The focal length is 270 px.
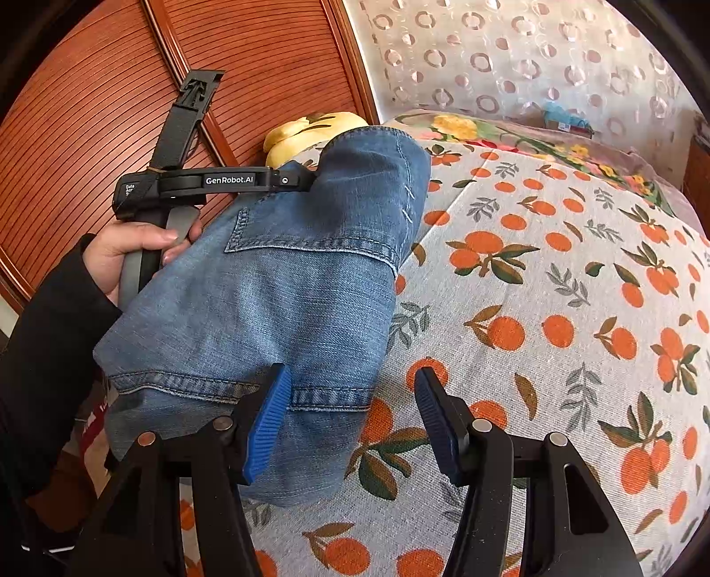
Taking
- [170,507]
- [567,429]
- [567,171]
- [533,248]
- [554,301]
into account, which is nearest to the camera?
[170,507]

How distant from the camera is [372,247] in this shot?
13.3 cm

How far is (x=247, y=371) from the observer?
0.113m

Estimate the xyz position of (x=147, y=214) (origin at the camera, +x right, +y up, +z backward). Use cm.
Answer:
(-15.1, 6.6, -15.3)

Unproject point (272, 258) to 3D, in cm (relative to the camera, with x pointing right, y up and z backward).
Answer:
(-4.1, 2.3, -13.7)

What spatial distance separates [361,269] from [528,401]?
0.101 metres

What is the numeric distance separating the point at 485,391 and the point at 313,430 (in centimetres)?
7.9

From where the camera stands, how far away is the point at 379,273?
0.424ft

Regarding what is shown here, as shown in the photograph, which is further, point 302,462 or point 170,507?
point 302,462

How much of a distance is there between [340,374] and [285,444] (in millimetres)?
37

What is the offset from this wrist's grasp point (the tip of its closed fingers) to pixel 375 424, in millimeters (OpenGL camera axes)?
(9, -19, 11)

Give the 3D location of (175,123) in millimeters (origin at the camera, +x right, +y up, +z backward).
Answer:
(-126, 128, -133)

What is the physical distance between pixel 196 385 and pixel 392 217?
0.434ft

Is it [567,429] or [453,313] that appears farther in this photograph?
[453,313]

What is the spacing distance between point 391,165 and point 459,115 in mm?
1116

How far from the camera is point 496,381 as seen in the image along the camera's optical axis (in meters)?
0.113

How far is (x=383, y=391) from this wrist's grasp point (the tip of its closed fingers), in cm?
1.4

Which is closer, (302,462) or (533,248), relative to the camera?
(302,462)

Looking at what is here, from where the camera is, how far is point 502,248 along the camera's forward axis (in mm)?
159

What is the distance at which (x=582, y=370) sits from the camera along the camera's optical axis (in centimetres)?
9.9

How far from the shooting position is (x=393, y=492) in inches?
3.80

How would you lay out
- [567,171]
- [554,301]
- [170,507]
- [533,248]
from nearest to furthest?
[170,507] → [554,301] → [533,248] → [567,171]

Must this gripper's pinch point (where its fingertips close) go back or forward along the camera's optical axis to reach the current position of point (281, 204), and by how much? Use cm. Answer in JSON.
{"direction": "forward", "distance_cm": 5.5}

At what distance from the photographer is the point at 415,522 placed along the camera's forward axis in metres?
0.085

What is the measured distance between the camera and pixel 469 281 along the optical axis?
15.2cm

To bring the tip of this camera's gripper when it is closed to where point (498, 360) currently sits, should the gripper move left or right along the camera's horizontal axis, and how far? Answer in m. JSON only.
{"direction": "right", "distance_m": 0.069}

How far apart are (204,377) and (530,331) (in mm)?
162
